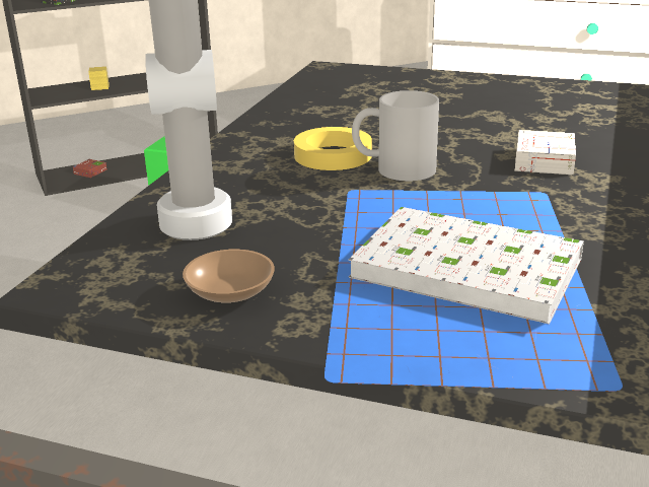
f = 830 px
Q1. Does the bowl near (x=228, y=275) appear deeper in the image than the box near (x=546, y=152)?
Options: Yes | No
A1. No

Q2. Does the camera see the book near (x=470, y=263) from a shorter distance than the mug near (x=404, y=134)?
Options: No | Yes
A2. Yes

Q3. Which one's further back, the point at (x=343, y=304) or the point at (x=45, y=88)?
Options: the point at (x=343, y=304) | the point at (x=45, y=88)
A3. the point at (x=45, y=88)

Q4. what is distance of the point at (x=188, y=211) to the camera
Options: 25 in | 37 in
A4. 37 in

Q5. Report the depth value at the point at (x=557, y=390).
Options: 14 in | 28 in | 52 in
A5. 28 in

Q6. Identify whichever of the point at (x=259, y=451) and the point at (x=213, y=189) lies farther from the camera.
Options: the point at (x=259, y=451) | the point at (x=213, y=189)
A6. the point at (x=259, y=451)

Q7. Find the distance between the bowl near (x=228, y=275) and the mug near (x=404, y=134).
Options: 113 in | 27 in | 13 in | 55 in
A7. 13 in

Q8. Is distance camera to the point at (x=174, y=186) smaller than 20 in?
Options: Yes | No
A8. No

